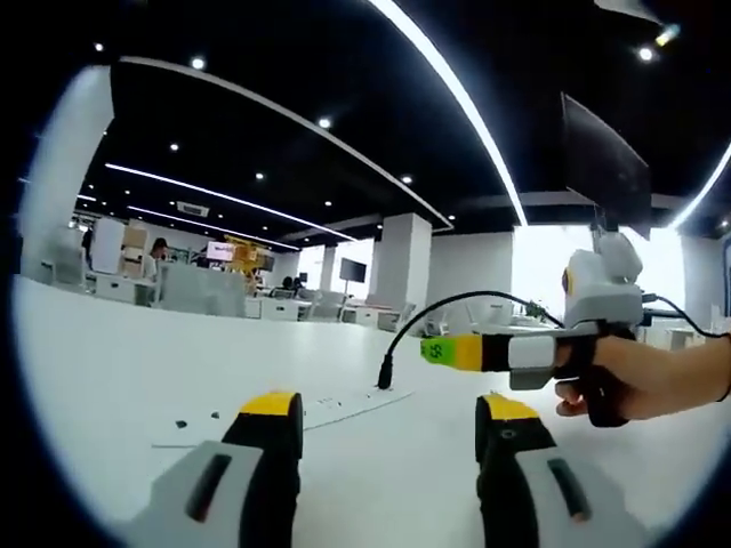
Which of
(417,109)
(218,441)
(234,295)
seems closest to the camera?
(218,441)

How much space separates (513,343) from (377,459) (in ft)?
0.411

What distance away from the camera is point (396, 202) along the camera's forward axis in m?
4.372

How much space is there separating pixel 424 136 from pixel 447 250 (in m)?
3.179

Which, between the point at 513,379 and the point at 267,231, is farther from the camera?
the point at 267,231

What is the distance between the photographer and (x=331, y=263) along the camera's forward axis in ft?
19.545

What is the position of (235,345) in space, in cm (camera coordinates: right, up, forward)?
(-26.2, -11.4, 35.5)

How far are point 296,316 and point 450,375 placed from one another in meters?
2.102

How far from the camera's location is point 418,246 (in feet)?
14.143

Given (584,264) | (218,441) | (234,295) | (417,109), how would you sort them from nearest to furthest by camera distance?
1. (218,441)
2. (584,264)
3. (234,295)
4. (417,109)

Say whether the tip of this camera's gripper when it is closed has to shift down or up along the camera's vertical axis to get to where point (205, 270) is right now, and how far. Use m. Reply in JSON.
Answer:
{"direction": "up", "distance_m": 0.102}

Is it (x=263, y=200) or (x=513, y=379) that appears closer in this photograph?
(x=513, y=379)

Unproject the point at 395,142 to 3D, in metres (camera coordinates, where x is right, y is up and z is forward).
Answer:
(0.140, 1.758, 2.699)

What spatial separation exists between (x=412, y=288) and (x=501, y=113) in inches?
121.13

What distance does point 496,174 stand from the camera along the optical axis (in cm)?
299.1

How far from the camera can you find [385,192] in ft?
13.167

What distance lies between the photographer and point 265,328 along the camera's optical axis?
584mm

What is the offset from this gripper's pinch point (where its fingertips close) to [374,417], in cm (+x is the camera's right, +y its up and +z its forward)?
(-0.7, -7.8, 7.6)

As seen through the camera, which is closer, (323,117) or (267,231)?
(323,117)

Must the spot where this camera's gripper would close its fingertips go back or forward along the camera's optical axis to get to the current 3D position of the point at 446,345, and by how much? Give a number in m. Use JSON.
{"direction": "forward", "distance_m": 0.066}

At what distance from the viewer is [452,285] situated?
5.097 m

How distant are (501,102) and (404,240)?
288.0 centimetres

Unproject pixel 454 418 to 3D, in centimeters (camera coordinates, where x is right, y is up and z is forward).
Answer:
(6.9, -13.8, 20.5)

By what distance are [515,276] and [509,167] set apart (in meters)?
2.173

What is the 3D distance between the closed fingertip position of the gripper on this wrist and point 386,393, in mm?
165

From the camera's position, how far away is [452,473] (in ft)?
0.383

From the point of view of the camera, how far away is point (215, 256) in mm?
3827
